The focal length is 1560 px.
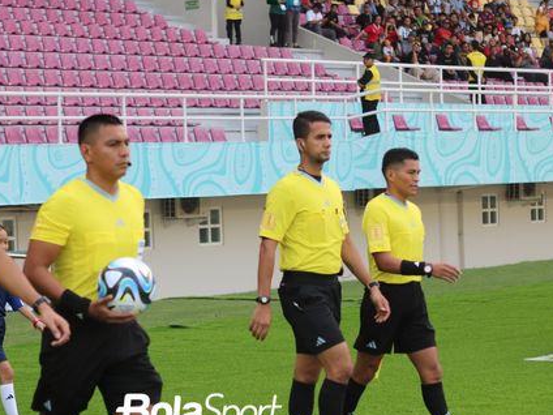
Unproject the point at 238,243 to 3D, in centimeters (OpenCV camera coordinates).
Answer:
(-69, 64, 2793)

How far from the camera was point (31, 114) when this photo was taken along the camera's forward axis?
26325mm

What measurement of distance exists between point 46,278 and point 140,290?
1.73 ft

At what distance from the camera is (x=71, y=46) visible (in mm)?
29375

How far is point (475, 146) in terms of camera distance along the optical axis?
30442 mm

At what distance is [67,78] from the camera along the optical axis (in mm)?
28078

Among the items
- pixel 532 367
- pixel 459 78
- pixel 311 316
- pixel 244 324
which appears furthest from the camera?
pixel 459 78

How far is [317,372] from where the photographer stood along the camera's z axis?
941cm

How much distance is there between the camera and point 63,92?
84.4 feet

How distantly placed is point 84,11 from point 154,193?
25.3 feet

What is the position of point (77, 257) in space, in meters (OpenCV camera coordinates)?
(-0.96, 0.24, 7.51)

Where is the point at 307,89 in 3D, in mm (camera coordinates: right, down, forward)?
(631, -2436, 32251)

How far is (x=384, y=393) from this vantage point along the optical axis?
13263 mm

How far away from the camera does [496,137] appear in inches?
1219

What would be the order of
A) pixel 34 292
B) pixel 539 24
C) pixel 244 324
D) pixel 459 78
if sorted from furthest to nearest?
pixel 539 24 → pixel 459 78 → pixel 244 324 → pixel 34 292

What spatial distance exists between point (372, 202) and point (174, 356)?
6.83 metres

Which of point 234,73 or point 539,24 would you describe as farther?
point 539,24

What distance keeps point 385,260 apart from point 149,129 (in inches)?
679

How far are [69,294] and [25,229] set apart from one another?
17418mm

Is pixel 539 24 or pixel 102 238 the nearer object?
pixel 102 238

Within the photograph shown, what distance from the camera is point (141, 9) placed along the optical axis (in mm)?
33362

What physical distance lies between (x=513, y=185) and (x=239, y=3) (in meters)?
7.04
